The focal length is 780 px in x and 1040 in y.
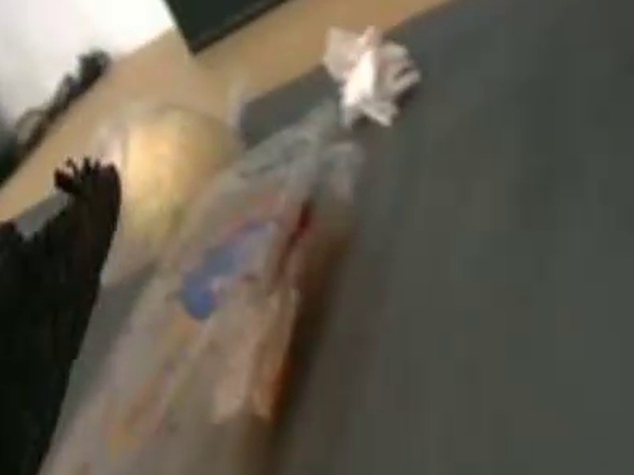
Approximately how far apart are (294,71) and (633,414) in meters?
0.42

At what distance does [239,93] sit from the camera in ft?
2.15

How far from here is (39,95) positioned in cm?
109.8

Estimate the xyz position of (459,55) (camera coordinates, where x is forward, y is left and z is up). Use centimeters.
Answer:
(47.9, -9.0, 8.5)

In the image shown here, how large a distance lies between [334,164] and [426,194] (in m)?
0.06

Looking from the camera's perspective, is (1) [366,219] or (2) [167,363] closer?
(2) [167,363]

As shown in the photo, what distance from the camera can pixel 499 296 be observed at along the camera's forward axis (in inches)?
12.80

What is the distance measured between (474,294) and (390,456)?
0.217ft

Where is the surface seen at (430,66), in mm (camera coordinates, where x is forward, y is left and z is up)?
(491, -74, 81)

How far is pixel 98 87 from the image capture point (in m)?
0.98

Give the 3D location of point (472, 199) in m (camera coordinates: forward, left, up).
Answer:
(0.379, -0.077, 0.014)

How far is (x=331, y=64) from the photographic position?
48.9 cm

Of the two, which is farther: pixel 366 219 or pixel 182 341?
pixel 366 219

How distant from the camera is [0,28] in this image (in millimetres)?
1064

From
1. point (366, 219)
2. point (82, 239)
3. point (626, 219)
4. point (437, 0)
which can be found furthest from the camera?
point (437, 0)

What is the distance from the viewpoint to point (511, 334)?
0.31 meters

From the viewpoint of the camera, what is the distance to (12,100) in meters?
1.12

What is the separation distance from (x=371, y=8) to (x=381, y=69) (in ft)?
0.56

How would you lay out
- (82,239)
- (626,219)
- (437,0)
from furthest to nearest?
(437,0) > (626,219) > (82,239)

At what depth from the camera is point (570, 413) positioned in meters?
0.27

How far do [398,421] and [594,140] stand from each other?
13.5cm

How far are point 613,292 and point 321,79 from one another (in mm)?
327

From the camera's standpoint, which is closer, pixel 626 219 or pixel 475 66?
pixel 626 219
